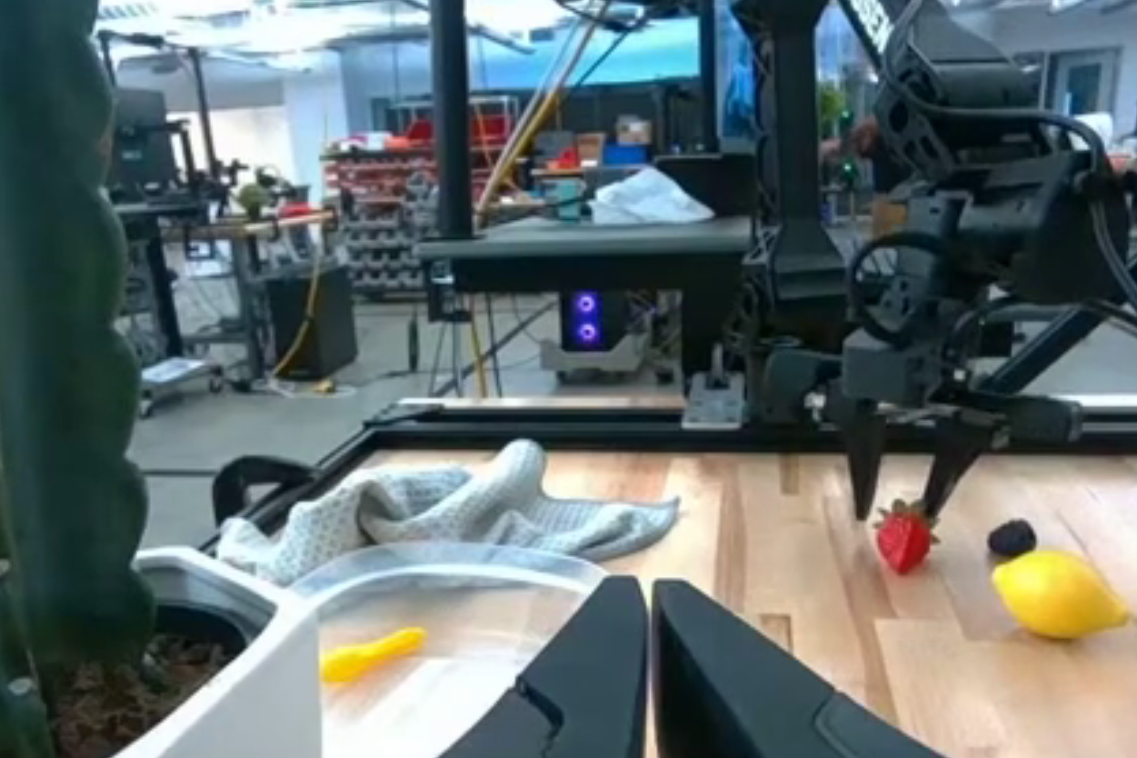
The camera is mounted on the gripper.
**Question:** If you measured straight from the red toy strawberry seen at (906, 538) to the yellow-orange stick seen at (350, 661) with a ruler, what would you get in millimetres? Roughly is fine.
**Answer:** 349 millimetres.

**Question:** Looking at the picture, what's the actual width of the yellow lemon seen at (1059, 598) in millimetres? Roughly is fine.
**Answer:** 49 millimetres.

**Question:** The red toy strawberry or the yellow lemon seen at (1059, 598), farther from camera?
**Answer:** The red toy strawberry.

